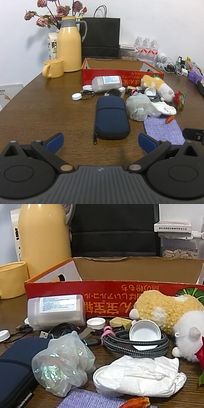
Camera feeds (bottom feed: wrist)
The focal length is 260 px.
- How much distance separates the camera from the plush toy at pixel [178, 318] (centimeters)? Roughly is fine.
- 34 centimeters
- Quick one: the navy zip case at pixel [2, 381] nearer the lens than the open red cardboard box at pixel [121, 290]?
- Yes
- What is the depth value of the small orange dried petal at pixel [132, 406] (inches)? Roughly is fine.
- 9 inches
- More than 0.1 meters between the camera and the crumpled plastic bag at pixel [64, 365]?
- Yes
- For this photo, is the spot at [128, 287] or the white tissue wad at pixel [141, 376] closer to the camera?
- The white tissue wad at pixel [141, 376]
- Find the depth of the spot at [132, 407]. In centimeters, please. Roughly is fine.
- 22 centimeters
